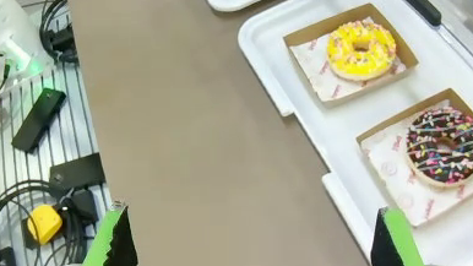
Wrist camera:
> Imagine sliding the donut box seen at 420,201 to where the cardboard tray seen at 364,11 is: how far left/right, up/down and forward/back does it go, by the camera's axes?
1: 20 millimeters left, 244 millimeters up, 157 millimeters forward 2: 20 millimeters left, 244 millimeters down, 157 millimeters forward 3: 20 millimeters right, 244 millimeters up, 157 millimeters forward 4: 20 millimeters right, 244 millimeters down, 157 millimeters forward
1
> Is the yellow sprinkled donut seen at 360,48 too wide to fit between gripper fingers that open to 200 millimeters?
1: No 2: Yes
1
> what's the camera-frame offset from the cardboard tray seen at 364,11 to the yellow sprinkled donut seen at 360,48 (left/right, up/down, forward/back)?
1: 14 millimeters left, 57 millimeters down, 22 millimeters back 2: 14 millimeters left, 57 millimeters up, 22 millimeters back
1
